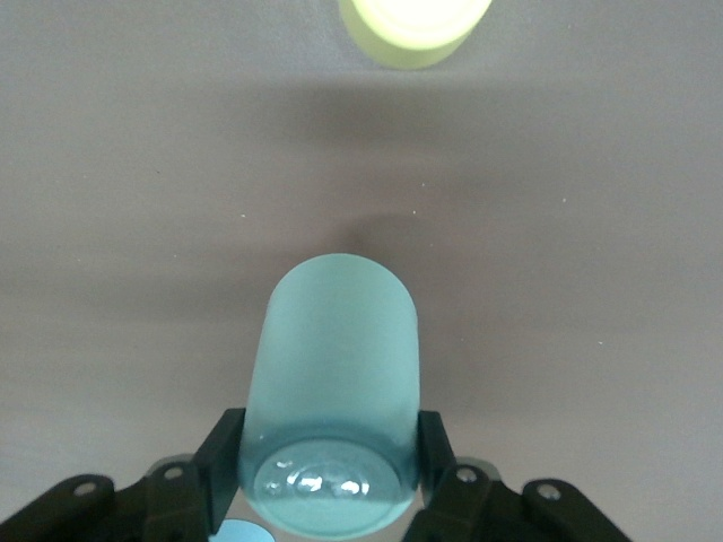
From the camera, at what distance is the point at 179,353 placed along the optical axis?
0.337m

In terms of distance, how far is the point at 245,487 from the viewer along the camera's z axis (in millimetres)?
131

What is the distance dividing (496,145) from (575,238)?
3.32 inches

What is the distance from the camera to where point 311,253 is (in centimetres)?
29.6

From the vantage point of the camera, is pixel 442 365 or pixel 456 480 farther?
pixel 442 365

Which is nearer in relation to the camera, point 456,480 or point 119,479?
point 456,480

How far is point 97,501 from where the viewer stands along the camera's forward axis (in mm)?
102

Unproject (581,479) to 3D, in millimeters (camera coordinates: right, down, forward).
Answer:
(195, 186, 390)

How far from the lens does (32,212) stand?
0.287m

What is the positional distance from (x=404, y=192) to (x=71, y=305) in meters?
0.257

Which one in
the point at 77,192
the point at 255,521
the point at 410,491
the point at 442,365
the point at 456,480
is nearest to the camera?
the point at 456,480

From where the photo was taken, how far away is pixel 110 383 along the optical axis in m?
0.353

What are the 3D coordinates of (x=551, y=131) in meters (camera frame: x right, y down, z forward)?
(0.111, -0.083, 0.256)

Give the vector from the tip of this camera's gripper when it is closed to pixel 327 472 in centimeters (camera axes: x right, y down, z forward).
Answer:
(0.0, -0.1, -3.7)

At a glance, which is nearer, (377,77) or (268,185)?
(377,77)

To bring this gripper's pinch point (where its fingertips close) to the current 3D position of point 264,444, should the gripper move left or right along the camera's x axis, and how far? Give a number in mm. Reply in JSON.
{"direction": "left", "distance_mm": 18}

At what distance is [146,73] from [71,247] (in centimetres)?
13.3

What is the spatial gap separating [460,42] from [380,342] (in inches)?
6.13

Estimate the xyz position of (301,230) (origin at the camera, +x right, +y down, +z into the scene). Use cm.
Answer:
(-4.2, -2.8, 28.9)

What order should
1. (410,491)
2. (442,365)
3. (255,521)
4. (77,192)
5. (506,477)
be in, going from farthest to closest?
(255,521) → (506,477) → (442,365) → (77,192) → (410,491)

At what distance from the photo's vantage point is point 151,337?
33.1 centimetres

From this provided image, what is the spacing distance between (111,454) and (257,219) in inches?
10.85

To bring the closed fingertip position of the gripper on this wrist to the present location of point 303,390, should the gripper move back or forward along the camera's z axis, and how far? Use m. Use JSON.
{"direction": "back", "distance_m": 0.030}

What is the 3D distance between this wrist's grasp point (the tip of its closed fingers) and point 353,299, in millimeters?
50

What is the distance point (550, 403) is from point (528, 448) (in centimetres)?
5.3

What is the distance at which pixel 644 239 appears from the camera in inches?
11.22

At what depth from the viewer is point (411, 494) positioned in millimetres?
134
